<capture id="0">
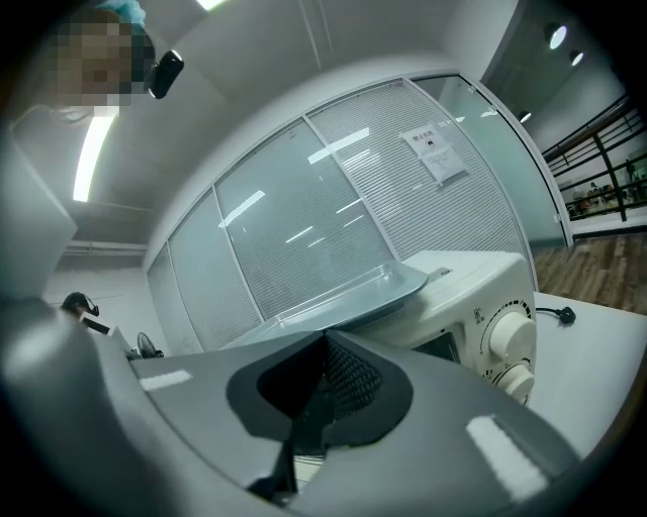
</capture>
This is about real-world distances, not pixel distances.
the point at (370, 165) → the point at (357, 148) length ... 17 cm.
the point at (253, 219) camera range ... 112 cm.
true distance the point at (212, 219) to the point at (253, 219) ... 51 cm.
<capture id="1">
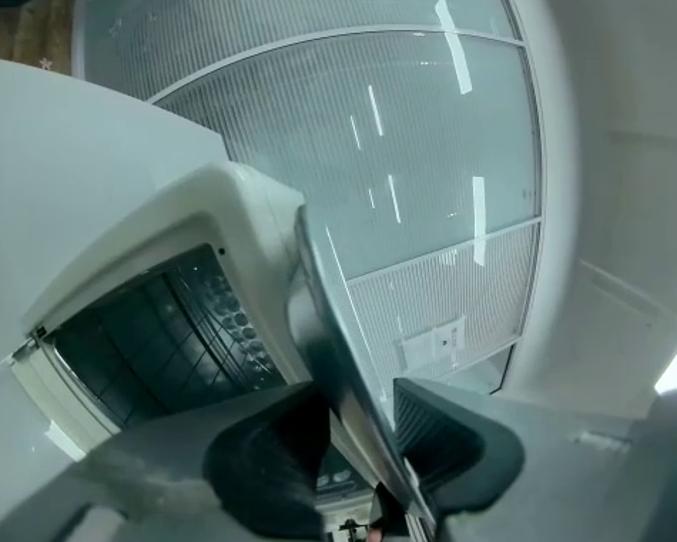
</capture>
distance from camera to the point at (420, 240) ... 98 cm.
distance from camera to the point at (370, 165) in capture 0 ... 91 cm.
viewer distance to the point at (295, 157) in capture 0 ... 105 cm.
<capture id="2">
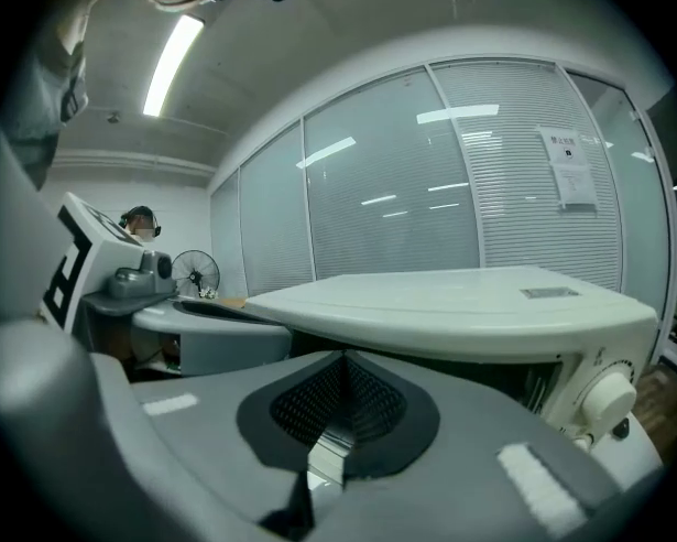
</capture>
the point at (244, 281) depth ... 183 cm.
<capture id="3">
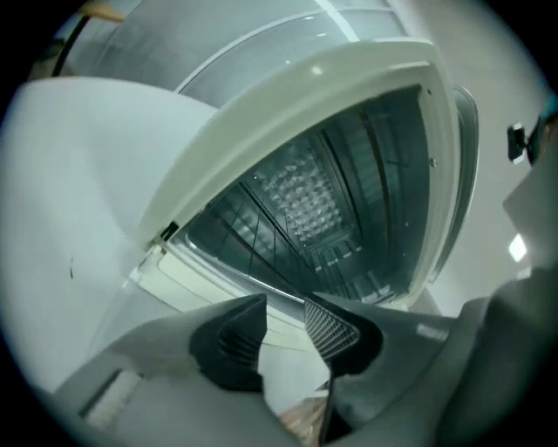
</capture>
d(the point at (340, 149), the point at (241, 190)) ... 21 cm.
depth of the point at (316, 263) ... 38 cm.
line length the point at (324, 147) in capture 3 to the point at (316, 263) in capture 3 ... 31 cm.
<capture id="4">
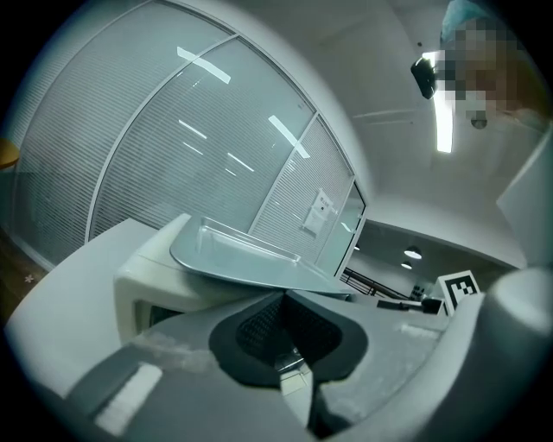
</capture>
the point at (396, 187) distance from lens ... 202 cm.
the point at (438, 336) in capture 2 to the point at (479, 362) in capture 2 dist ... 3 cm.
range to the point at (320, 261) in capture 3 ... 38 cm.
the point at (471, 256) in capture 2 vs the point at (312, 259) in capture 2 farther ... The point at (312, 259) in capture 2.
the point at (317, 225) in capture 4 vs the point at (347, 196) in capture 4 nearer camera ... The point at (317, 225) in capture 4.
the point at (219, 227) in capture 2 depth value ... 211 cm.
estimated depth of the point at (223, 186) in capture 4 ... 81 cm.
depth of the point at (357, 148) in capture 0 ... 93 cm.
